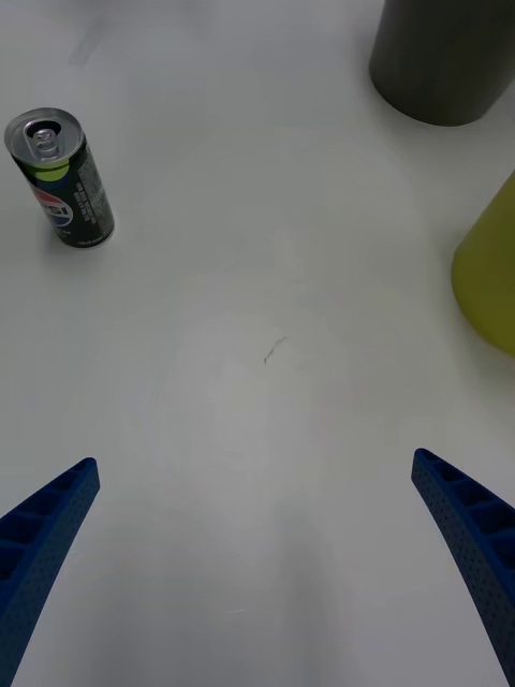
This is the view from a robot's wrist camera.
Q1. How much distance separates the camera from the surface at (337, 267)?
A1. Maybe 39.3 centimetres.

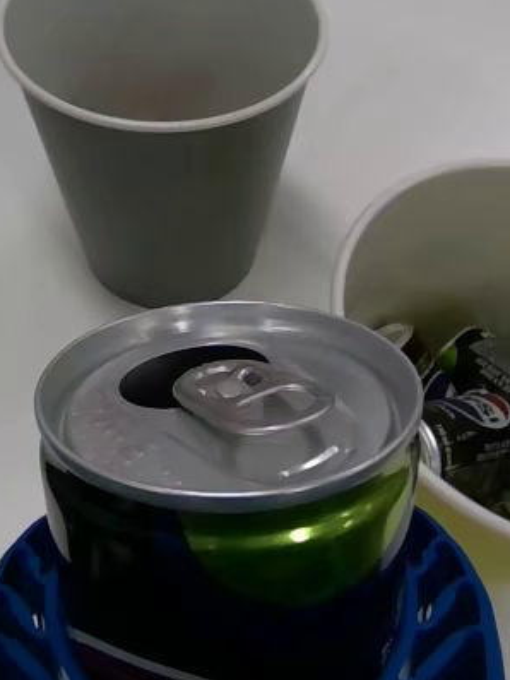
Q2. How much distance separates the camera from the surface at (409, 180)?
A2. Maybe 35.3 centimetres.

